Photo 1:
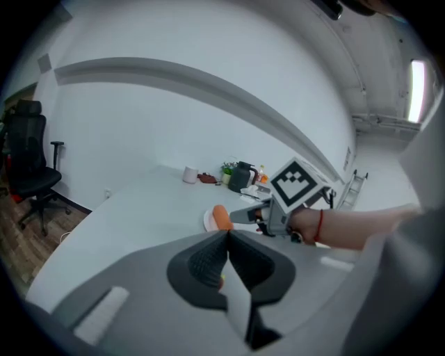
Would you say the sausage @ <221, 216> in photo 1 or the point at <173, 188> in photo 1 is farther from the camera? The point at <173, 188> in photo 1
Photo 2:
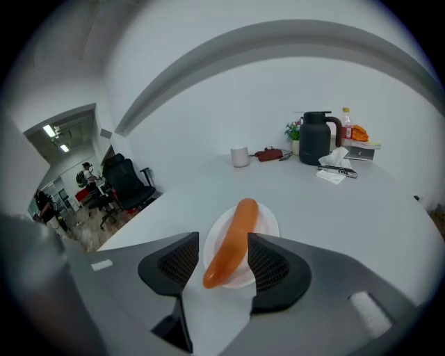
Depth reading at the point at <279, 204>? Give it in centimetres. 23.6 centimetres
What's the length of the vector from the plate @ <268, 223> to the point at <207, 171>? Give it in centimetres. 39.9 centimetres
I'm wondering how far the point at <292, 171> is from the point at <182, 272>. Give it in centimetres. 42.4 centimetres
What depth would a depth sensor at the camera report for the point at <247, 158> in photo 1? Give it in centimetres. 93.5 centimetres
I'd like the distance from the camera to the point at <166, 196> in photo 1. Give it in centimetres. 37.4 centimetres
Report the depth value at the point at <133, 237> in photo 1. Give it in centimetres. 16.7 centimetres
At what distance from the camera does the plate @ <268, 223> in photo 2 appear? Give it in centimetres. 18.8 centimetres
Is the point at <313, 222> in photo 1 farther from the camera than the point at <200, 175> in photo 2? No
